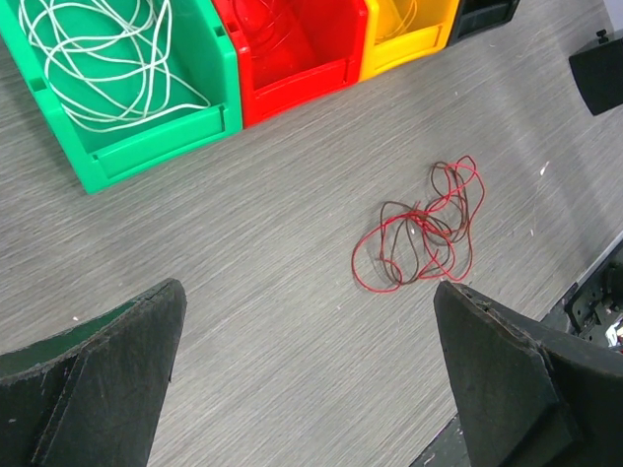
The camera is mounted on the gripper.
* **depth margin point (x=612, y=216) over point (x=79, y=260):** 29.2 cm.
* **depth margin point (x=414, y=149) over point (x=147, y=341):** 33.3 cm.
* **depth margin point (x=562, y=145) over point (x=441, y=223):** 10.7 cm.
* **distance camera to point (x=425, y=439):** 42.2 cm.
